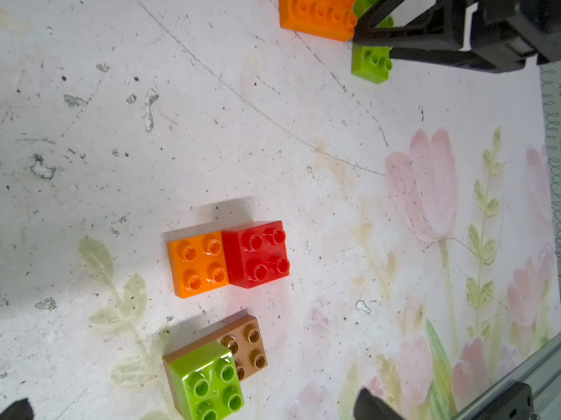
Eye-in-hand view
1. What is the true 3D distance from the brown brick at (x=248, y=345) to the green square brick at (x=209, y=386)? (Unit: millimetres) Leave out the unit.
47
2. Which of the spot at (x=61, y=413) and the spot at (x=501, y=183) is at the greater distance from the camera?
spot at (x=501, y=183)
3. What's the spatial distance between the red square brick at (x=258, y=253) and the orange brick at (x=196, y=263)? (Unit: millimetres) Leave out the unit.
36
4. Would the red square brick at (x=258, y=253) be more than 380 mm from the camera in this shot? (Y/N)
N
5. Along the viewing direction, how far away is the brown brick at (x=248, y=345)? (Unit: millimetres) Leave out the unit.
207
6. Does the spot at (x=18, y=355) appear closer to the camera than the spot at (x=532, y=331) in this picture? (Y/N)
Y
